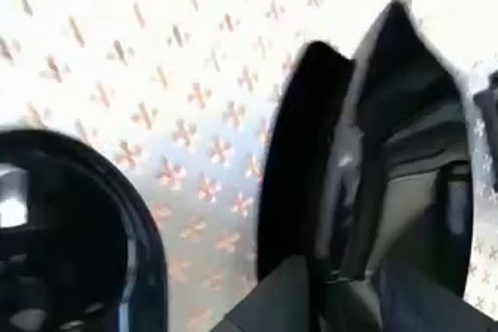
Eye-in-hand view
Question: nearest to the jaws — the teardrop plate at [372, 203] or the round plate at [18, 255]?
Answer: My pick is the teardrop plate.

